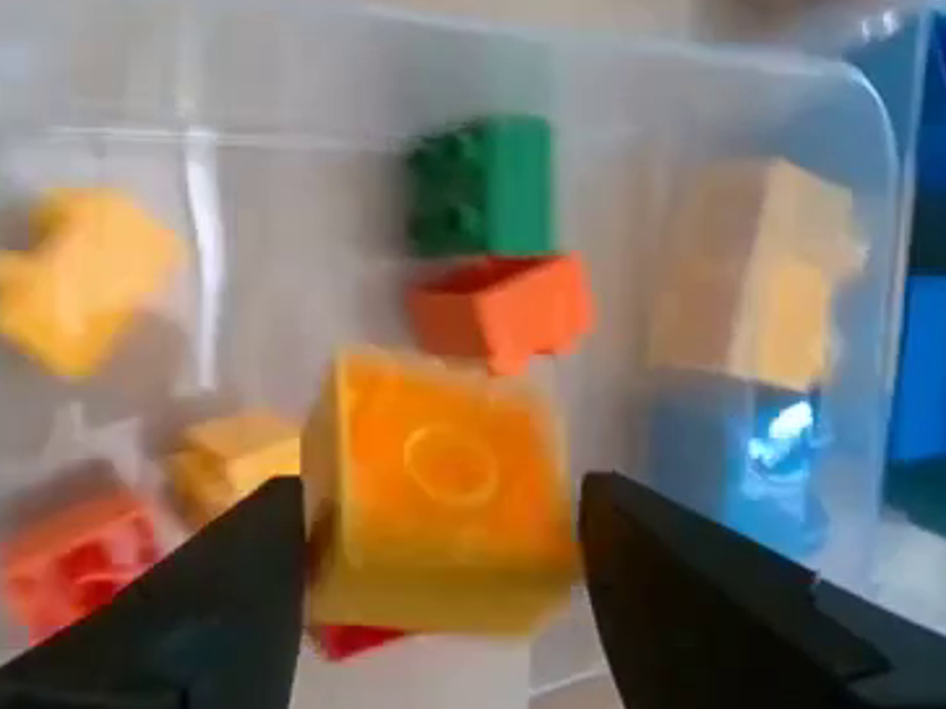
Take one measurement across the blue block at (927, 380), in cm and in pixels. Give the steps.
Real size ≈ 6.4 cm
Edges: (918, 459), (939, 278)
Size in the image = √((939 - 918)² + (459 - 278)²) = 182 px
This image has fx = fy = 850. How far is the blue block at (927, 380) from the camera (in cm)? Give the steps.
Depth = focal length · real size / size in the image = 850 · 6.4 / 182 = 29.9 cm
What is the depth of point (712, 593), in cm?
7.4
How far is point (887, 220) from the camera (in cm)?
19.3
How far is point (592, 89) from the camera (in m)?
0.19
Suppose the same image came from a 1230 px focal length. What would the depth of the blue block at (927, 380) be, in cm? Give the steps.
Depth = focal length · real size / size in the image = 1230 · 6.4 / 182 = 43.3 cm
